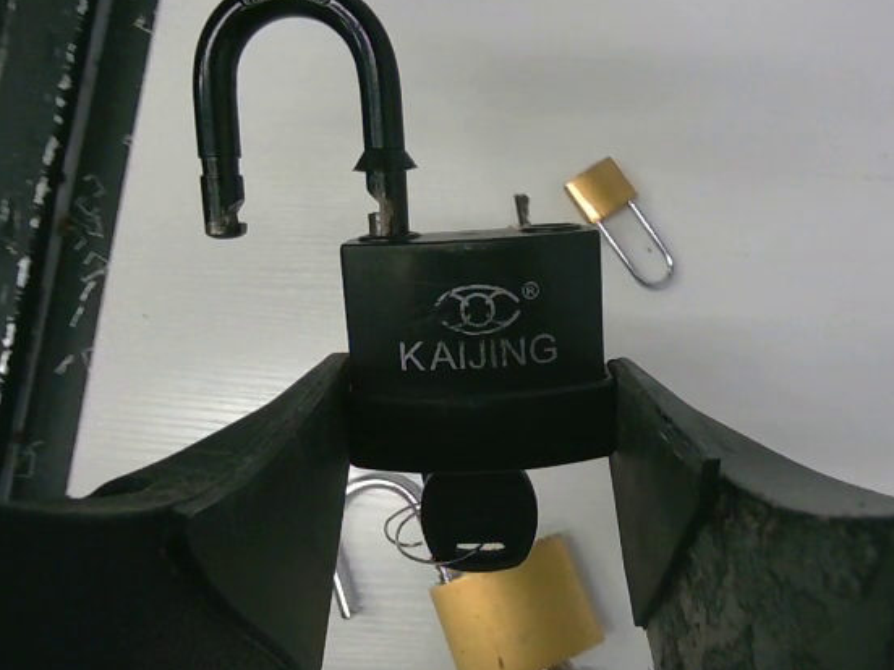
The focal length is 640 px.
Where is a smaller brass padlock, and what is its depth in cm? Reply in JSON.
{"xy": [517, 620], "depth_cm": 28.3}
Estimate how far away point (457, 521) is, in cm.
14.1
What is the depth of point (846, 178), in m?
0.341
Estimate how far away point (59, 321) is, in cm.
35.2
